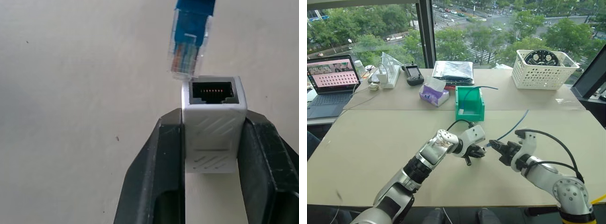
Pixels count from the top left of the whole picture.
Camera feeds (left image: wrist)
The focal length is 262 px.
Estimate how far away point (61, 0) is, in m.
0.14
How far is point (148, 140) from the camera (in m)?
0.08
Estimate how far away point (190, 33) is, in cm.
8.0
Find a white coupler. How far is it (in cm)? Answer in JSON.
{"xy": [213, 135], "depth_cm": 8.8}
